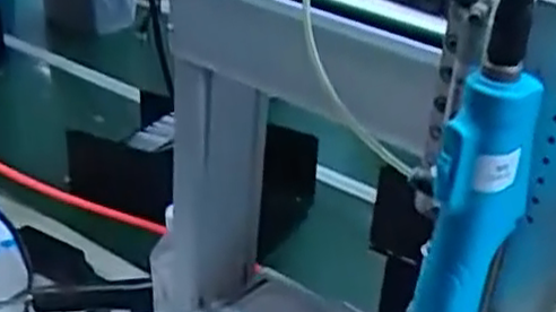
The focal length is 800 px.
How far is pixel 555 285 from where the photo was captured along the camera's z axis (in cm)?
43.6

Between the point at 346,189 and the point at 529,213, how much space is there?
1005 millimetres

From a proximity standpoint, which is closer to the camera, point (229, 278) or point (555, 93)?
point (555, 93)

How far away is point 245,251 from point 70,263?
363 millimetres

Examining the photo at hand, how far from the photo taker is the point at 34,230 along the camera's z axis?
1.115m

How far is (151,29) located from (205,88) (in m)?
1.384

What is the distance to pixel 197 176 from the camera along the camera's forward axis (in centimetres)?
82.9

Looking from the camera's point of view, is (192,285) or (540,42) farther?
(192,285)

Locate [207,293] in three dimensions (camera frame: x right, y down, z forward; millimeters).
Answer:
(-80, 155, 904)

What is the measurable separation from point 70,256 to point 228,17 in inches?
22.41

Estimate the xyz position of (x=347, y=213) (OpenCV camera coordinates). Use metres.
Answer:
(0.126, 0.104, 1.449)

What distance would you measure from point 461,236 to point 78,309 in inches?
27.38

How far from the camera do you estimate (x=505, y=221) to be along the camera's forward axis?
38.9 cm

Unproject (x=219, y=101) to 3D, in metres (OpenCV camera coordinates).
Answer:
(-0.052, -0.049, 0.726)

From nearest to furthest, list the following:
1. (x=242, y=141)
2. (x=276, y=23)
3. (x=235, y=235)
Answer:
(x=276, y=23) → (x=242, y=141) → (x=235, y=235)

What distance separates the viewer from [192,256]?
2.931 ft

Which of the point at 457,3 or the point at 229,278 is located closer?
the point at 457,3

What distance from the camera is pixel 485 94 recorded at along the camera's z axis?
34.9 centimetres

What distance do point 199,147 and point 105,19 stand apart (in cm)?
129.3

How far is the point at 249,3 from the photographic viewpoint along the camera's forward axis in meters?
0.637

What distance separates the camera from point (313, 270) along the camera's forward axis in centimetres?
150.4

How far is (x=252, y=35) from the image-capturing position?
0.698 meters

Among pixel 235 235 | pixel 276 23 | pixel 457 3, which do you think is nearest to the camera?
pixel 457 3
